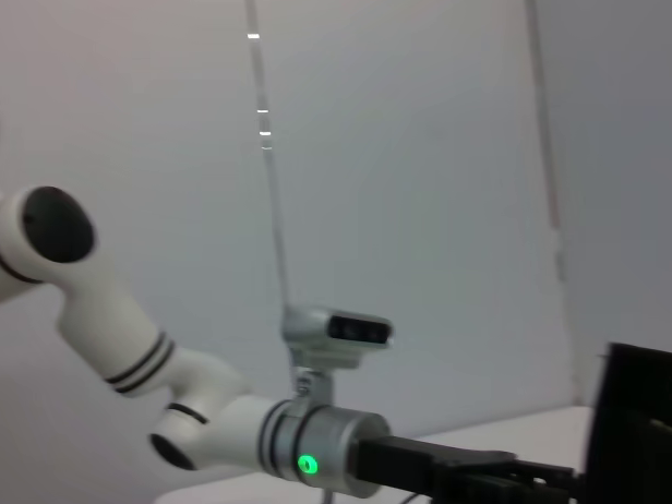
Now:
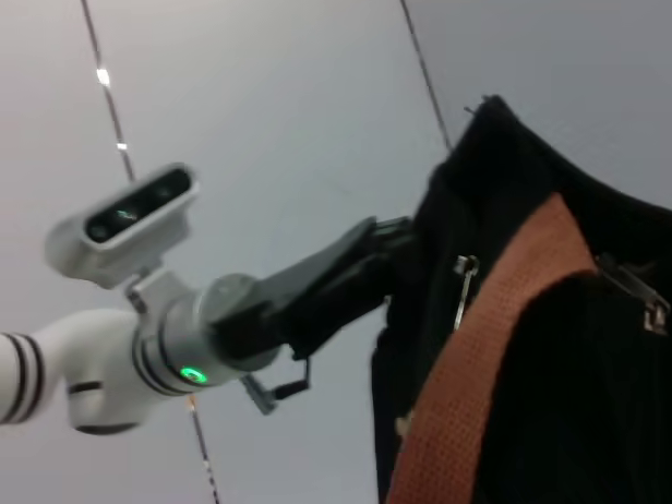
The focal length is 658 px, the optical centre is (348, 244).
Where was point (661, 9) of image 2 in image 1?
out of view
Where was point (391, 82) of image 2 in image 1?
[489, 35]
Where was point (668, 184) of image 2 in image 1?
out of view
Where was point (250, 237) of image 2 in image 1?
[347, 164]
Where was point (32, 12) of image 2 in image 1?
out of view
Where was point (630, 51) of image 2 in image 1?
out of view
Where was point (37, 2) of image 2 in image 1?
out of view
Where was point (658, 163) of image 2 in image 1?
out of view
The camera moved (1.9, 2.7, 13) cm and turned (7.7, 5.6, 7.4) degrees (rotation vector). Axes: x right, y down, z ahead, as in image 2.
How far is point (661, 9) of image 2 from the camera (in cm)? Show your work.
In image 1: out of view, so can't triangulate
Estimated depth ≈ 58.7 cm
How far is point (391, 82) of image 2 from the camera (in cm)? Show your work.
In image 1: (489, 35)
Lens distortion: small
Corrected for the turn = (489, 35) rotated by (-7.7, -5.6, -7.4) degrees = (398, 120)
Disparity in y = 120 - 82 = 38 px
Pixels from centre = 120 - 244 = -124 px
Depth = (focal length × move down - pixels from centre × move ahead) / disparity = (658 × 2.7 - (-124) × 13) / 38 = (1776.6 - (-1612)) / 38 = 3388.6 / 38 = 89.2 cm
